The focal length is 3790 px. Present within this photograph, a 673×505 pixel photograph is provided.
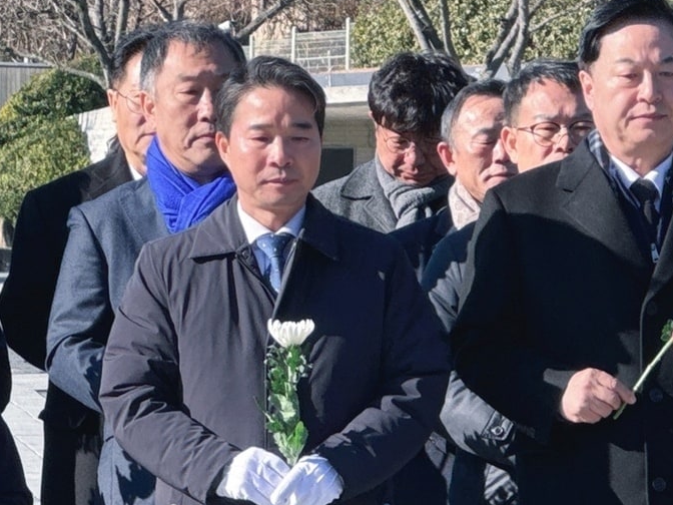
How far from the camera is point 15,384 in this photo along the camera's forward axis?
3161 centimetres

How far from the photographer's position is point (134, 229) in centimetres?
875

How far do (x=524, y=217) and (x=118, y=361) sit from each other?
2.92ft

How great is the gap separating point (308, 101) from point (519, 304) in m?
0.60

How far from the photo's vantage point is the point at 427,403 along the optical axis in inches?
295

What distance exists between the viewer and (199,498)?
712 cm

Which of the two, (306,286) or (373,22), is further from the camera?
(373,22)

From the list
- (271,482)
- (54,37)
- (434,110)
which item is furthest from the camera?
(54,37)

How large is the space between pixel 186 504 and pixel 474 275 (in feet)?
2.66

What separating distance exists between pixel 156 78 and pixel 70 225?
40 cm

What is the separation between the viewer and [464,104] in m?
9.41

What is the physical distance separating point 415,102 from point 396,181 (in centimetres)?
22

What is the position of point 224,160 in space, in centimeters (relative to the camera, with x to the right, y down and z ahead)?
(-24, -20, 813)

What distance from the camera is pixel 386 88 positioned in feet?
32.8

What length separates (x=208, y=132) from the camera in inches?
347

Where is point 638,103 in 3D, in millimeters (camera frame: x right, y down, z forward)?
(602, -296, 7553)

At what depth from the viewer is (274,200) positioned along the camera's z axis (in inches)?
302

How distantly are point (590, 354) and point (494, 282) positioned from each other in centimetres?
27

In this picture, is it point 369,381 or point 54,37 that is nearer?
point 369,381

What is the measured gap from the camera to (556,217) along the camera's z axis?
769 cm

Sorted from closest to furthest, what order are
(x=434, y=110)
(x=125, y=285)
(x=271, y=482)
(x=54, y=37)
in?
(x=271, y=482)
(x=125, y=285)
(x=434, y=110)
(x=54, y=37)

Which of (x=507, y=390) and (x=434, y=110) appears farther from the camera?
(x=434, y=110)

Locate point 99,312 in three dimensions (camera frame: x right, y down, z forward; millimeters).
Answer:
(-538, 135, 8602)
